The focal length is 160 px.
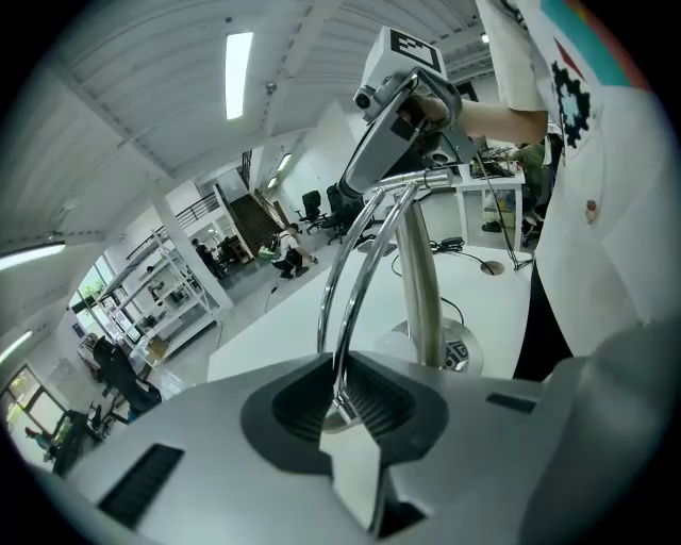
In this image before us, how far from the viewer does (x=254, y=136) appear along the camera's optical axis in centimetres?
249.3

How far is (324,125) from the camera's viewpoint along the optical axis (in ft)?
9.781

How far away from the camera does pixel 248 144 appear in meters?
2.511

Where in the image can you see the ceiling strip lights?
[239, 73]

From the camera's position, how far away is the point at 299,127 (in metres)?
2.886

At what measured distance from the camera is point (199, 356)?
185.0 cm

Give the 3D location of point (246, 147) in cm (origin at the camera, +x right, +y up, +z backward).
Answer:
(-193.2, 258.8, -252.1)

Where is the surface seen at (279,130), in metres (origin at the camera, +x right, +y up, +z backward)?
(-1.316, 3.082, -2.663)

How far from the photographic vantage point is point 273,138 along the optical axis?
2.754 m

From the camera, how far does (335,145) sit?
3181mm

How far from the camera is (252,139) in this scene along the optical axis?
8.223ft
